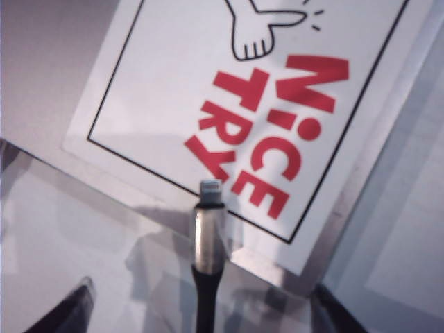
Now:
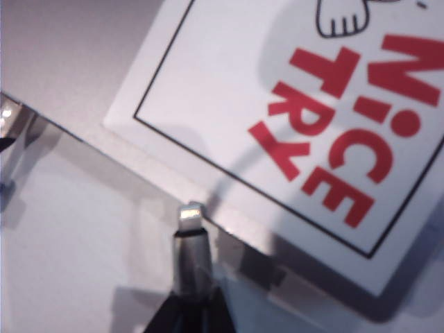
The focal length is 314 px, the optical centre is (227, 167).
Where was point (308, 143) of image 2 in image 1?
[233, 151]
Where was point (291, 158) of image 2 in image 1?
[221, 165]
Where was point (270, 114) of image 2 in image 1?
[200, 128]
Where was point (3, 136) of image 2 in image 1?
out of view
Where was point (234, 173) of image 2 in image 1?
[176, 182]
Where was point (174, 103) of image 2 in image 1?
[121, 125]
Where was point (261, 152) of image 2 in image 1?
[197, 161]
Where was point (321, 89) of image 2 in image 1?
[240, 105]
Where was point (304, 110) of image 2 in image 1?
[228, 124]
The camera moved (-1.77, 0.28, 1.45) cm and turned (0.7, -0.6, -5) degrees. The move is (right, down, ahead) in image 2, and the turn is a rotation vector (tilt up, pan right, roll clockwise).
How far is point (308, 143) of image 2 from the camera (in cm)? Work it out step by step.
Match in image 1: (233, 151)
Lens distortion: small
Corrected for the turn = (233, 151) rotated by (-0.7, 0.6, 5) degrees = (237, 156)
Shift in x = 237 − 308 = -71 px
Pixels from centre = 237 − 227 = 10 px
Depth = (focal length × move right − pixels from centre × move ahead) ÷ shift = (314 × (-1.77) − 10 × 1.45) ÷ (-71) = (-555.78 − 14.5) ÷ (-71) = -570.28 ÷ (-71) = 8.0 cm
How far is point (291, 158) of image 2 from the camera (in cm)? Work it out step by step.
Match in image 1: (221, 165)
Lens distortion: small
Corrected for the turn = (221, 165) rotated by (-0.7, 0.6, 5) degrees = (224, 168)
Shift in x = 224 − 291 = -67 px
Pixels from centre = 224 − 227 = -3 px
Depth = (focal length × move right − pixels from centre × move ahead) ÷ shift = (314 × (-1.77) − (-3) × 1.45) ÷ (-67) = (-555.78 − (-4.35)) ÷ (-67) = -551.43 ÷ (-67) = 8.2 cm
